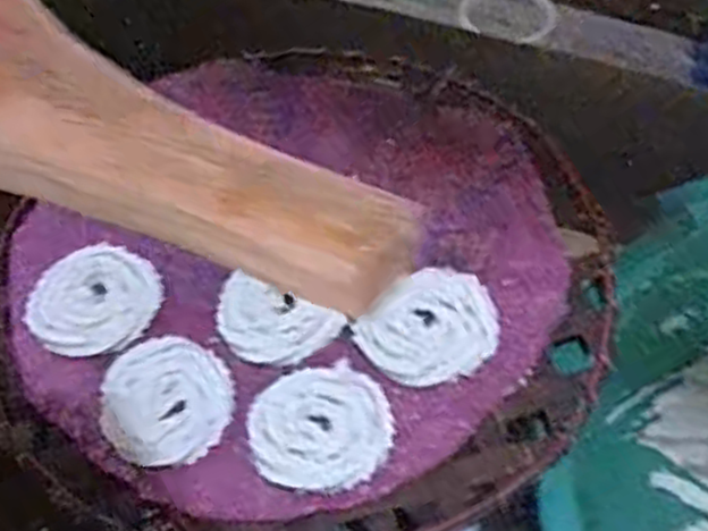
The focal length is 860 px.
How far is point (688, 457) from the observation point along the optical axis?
66.7cm

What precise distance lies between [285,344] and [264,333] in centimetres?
1.5

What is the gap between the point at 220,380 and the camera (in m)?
0.489

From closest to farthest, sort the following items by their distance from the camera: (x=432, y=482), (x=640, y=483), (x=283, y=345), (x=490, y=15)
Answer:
1. (x=432, y=482)
2. (x=283, y=345)
3. (x=640, y=483)
4. (x=490, y=15)

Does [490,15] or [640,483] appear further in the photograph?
[490,15]

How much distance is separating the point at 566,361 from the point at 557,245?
8.5 centimetres

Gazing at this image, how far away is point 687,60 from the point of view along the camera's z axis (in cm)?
81.7

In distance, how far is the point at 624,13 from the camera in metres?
0.827

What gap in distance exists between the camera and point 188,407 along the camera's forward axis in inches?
18.76

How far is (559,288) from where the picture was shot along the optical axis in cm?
52.5

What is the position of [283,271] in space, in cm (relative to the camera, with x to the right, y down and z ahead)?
(-1.3, 0.1, 15.2)

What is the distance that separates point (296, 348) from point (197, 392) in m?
0.062

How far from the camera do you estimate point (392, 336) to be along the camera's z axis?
50.0cm

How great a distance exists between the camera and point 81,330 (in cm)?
50.9

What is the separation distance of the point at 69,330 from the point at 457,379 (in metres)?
0.233

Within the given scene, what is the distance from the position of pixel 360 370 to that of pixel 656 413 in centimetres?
31.4

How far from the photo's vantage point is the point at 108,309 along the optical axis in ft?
1.694

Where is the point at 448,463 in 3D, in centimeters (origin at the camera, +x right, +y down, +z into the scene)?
(5.0, 10.6, 45.8)

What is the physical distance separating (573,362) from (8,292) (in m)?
0.347

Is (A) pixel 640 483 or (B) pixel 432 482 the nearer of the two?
(B) pixel 432 482

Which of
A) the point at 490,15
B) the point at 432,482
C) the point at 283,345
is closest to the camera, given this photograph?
the point at 432,482

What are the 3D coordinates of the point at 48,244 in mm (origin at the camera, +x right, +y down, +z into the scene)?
(-202, -13, 555)
